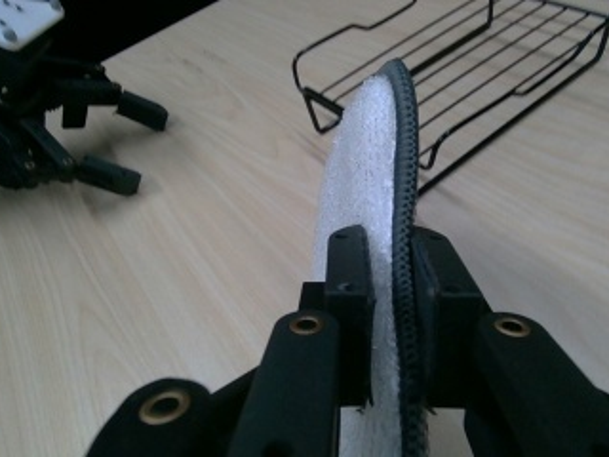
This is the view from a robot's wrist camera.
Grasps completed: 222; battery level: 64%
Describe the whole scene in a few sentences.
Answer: A black gripper holds a pale, fuzzy, flat item with a dark stitched edge above a light wood-grain surface. A black wire rack sits on the surface behind it. Part of another black robotic gripper is visible at the upper left.
Compute the norm of the vector from pixel (589, 42) to the point near (370, 191). (Unit: millimetres) Just the number.
Answer: 317
The rack near (472, 65) — depth? (Unit: millimetres) Just the number.
Answer: 329
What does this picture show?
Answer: A black gripper holds a pale fuzzy item with dark edging over a wood-grain surface, with a wire rack behind it.
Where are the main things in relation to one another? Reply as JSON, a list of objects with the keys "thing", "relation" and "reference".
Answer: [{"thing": "fuzzy pale item with dark edging", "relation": "between", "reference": "black gripper fingers"}, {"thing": "black wire rack", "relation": "on", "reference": "light wood-grain surface"}]
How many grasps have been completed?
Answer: 222 grasps
